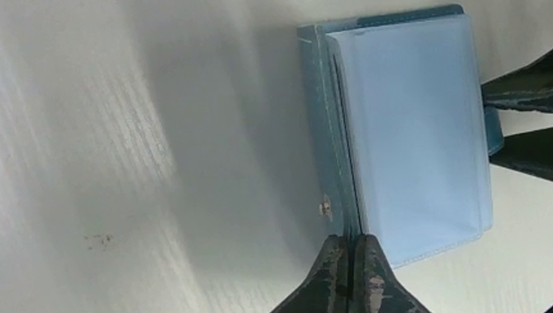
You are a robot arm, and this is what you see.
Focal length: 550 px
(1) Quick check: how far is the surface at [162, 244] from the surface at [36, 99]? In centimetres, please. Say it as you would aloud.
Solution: six centimetres
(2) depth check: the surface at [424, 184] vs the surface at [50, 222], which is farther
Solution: the surface at [424, 184]
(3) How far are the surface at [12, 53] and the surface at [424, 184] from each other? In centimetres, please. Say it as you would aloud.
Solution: fifteen centimetres
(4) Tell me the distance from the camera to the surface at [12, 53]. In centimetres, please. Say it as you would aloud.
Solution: seventeen centimetres
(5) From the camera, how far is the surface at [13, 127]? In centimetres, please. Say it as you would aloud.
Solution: seventeen centimetres
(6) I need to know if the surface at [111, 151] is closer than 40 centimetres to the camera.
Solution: yes
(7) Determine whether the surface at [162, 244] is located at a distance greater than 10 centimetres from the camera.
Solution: yes
